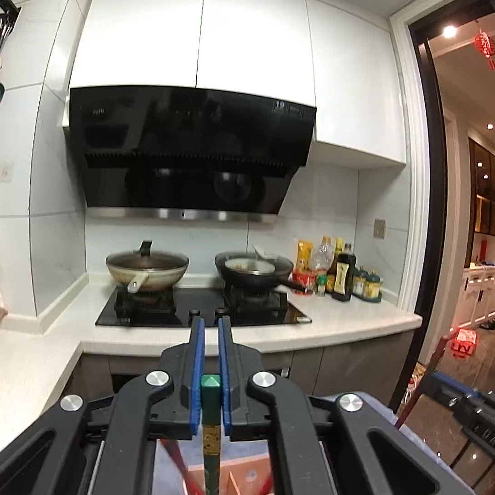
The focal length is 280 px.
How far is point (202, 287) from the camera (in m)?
1.32
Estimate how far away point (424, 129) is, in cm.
89.0
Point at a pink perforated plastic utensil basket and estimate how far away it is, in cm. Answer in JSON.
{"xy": [247, 469], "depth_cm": 27.6}
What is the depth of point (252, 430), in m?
0.06
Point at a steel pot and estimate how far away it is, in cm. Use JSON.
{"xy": [143, 269], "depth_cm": 94.1}
